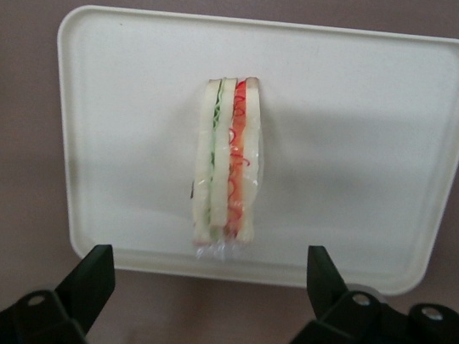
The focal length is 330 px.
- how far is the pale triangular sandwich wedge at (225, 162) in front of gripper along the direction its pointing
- 9.9 centimeters
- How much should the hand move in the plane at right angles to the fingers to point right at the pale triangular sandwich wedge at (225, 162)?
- right 0.3 centimeters, up 2.2 centimeters
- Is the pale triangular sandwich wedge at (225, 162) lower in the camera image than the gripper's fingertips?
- no
